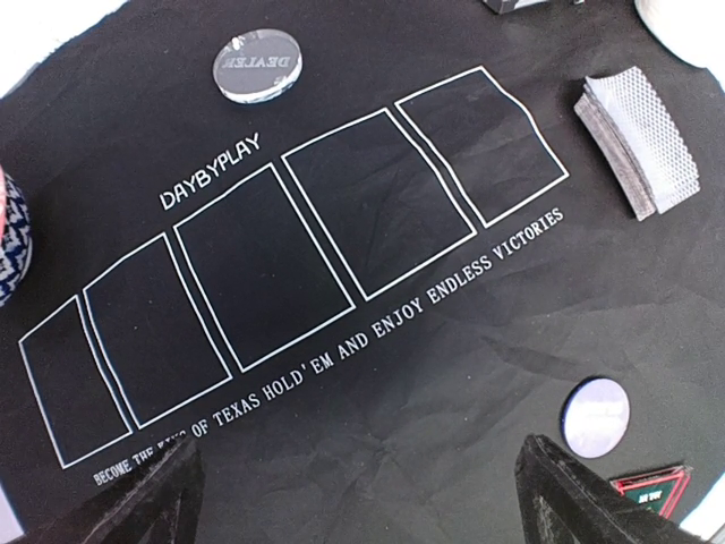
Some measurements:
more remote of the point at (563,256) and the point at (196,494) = The point at (563,256)
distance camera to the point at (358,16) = 23.5 cm
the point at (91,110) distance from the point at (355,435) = 29.2 cm
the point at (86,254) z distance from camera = 20.7 cm
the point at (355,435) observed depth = 18.5 cm
